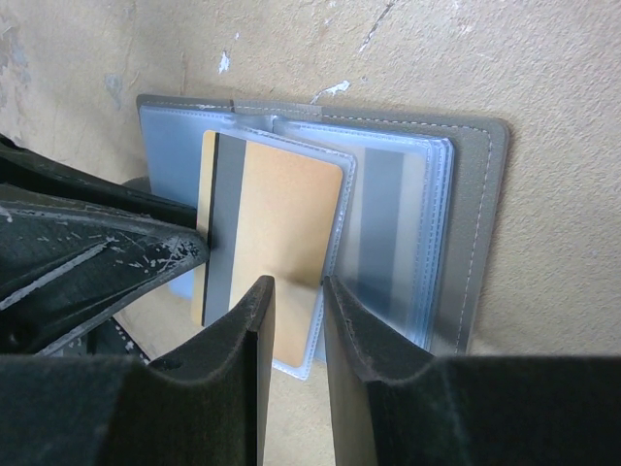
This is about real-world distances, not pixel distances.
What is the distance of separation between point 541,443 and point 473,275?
104mm

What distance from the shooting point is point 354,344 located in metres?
0.085

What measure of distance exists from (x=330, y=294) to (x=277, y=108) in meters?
0.074

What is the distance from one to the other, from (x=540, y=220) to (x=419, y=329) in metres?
0.051

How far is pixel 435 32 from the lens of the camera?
0.384 ft

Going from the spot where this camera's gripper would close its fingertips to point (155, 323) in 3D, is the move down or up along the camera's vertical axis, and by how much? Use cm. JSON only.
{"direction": "down", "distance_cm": 4.3}

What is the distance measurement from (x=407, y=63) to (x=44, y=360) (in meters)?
0.120

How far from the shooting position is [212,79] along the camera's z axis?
0.567ft

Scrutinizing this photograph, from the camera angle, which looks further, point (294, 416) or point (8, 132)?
point (8, 132)

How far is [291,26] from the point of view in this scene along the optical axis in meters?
0.143

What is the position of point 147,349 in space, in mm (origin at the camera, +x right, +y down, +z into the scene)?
(-119, 84, 301)

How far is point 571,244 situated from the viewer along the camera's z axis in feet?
0.374

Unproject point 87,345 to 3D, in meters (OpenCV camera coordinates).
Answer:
(-0.183, 0.092, 0.339)

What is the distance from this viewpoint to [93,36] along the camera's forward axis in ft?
0.698

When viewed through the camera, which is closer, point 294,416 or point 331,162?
point 331,162

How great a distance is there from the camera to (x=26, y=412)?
0.101 ft

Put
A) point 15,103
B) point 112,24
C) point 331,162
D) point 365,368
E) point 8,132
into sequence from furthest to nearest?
point 8,132
point 15,103
point 112,24
point 331,162
point 365,368

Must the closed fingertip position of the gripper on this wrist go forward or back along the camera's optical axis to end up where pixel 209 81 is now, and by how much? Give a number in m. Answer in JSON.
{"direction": "forward", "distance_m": 0.025}

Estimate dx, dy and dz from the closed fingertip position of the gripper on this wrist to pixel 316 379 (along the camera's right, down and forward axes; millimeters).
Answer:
(7, 51, 48)

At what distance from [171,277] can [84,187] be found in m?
0.048

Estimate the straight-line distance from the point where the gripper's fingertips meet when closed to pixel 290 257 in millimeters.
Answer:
10

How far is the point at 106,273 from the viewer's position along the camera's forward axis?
0.494 feet

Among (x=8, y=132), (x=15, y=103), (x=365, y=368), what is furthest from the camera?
(x=8, y=132)

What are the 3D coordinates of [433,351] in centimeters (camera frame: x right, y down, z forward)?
(4.2, 4.0, 14.3)

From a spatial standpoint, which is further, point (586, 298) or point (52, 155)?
point (52, 155)

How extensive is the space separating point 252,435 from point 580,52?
0.376 ft

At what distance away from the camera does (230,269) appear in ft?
0.542
